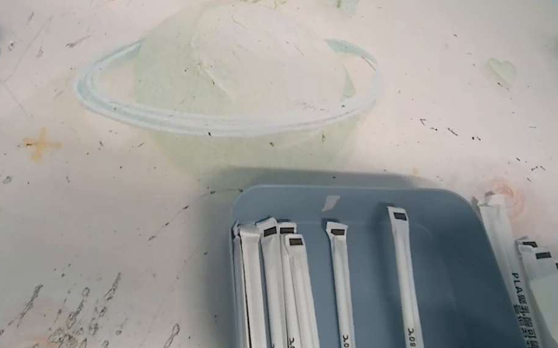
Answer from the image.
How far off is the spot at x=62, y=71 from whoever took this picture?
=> The spot at x=62, y=71 appears at a camera distance of 0.292 metres.
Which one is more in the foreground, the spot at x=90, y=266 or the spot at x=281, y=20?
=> Of the spot at x=90, y=266 and the spot at x=281, y=20, nearest the camera position is the spot at x=90, y=266.
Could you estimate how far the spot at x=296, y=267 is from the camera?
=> The estimated depth of the spot at x=296, y=267 from the camera is 0.282 metres.
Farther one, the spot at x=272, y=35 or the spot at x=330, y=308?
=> Ranking the spot at x=272, y=35 and the spot at x=330, y=308 by depth, the farther comes out as the spot at x=272, y=35.
